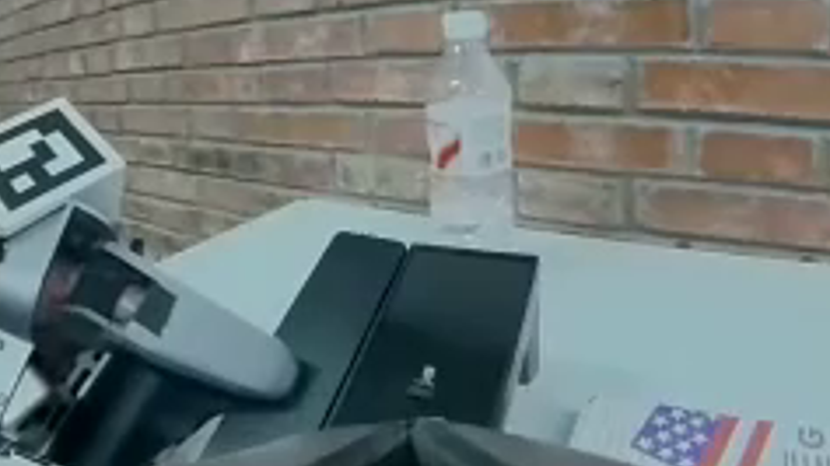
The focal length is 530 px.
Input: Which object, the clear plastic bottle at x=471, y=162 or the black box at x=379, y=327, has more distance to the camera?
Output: The clear plastic bottle.
